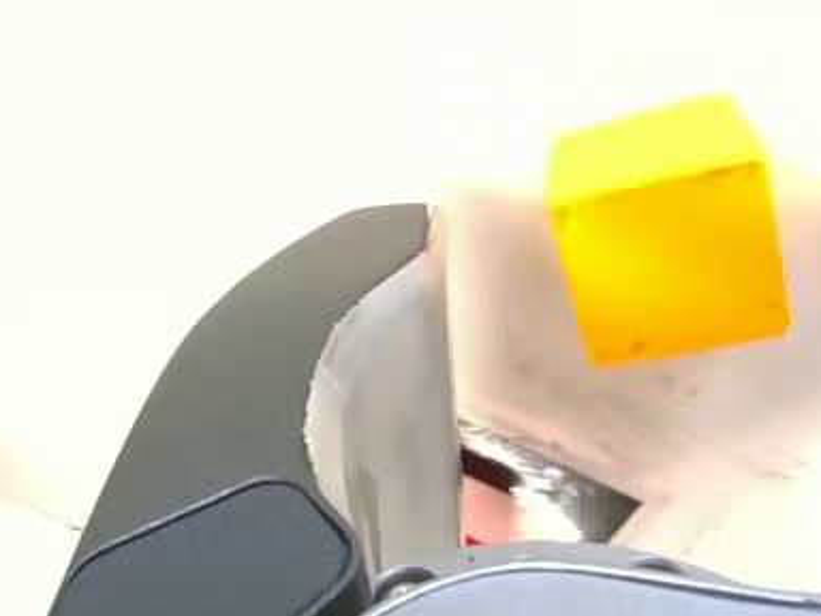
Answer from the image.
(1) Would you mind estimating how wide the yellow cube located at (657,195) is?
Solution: The physical width of the yellow cube located at (657,195) comes out to 3.8 cm.
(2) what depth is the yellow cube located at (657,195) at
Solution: From the viewpoint of this photo, the yellow cube located at (657,195) is 14.7 cm away.
